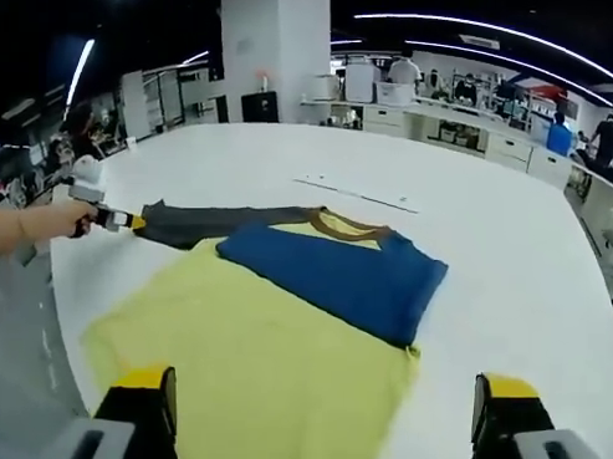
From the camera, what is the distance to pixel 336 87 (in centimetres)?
250.9

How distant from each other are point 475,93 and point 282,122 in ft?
14.60

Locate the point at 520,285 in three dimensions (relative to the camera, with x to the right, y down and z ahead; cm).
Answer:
(31.6, 7.6, 28.8)

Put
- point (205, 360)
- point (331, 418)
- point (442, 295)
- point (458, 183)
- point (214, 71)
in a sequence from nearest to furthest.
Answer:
1. point (331, 418)
2. point (205, 360)
3. point (442, 295)
4. point (458, 183)
5. point (214, 71)

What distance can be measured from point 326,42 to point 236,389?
3.76 m

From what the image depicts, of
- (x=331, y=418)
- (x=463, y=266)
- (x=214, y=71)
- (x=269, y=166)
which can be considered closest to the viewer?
(x=331, y=418)

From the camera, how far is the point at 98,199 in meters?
0.34

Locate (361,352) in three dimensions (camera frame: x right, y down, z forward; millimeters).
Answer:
(53, 121, 235)

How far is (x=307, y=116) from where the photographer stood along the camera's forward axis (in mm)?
2949

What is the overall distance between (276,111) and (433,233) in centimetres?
266.9

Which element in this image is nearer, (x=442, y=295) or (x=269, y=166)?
(x=442, y=295)

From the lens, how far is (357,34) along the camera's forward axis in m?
5.20

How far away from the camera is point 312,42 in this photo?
8.776 ft

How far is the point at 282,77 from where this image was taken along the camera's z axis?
2.53 metres

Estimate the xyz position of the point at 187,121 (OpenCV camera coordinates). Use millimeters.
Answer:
(-2998, -2761, 5726)

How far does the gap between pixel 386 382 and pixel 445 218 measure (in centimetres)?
35.2

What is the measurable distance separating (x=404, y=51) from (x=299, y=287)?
7163mm

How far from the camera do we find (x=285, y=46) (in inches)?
94.21

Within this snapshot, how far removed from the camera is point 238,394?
0.20m

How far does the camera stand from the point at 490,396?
65 mm

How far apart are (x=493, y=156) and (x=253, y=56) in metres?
2.70

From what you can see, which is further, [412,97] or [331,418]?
[412,97]
